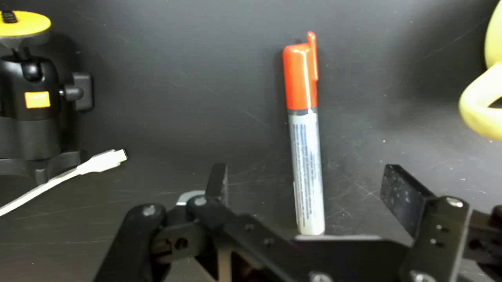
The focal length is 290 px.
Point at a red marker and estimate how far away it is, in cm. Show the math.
Location: (305, 149)
Edges: (289, 135), (319, 133)
Apparent size = √((319 - 289)² + (135 - 133)²) = 30 px
Actual size ≈ 1.8 cm
Distance from the camera = focal length · actual size / apparent size = 290 · 1.8 / 30 = 17.4 cm
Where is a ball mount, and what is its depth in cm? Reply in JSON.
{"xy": [39, 134], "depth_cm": 16.8}
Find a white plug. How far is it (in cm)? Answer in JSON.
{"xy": [102, 161], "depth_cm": 19.9}
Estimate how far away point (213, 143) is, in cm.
19.7
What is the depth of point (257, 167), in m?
0.201
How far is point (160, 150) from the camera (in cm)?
20.2
